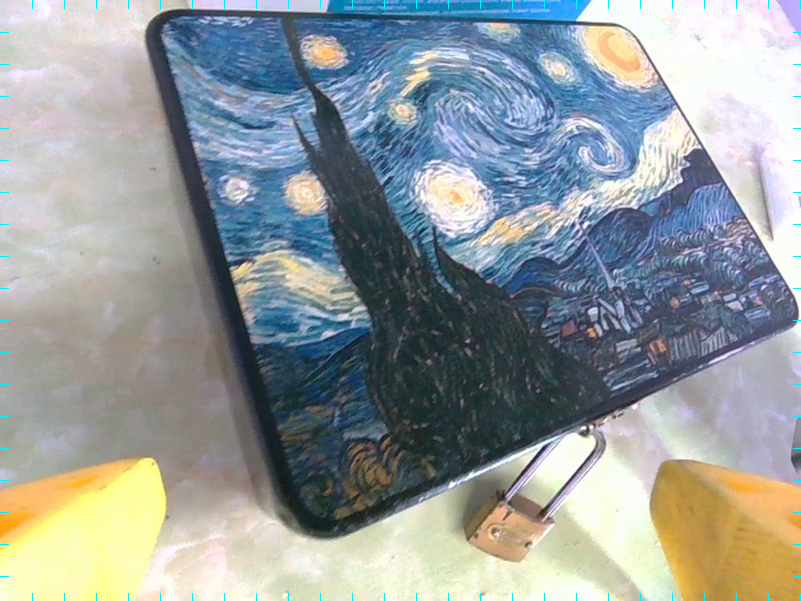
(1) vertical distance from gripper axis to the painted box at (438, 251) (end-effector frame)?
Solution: Offset is 0.5cm up.
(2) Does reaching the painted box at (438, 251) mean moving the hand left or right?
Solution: Right, that's it.
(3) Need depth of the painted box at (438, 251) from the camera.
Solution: That's 16.8cm.
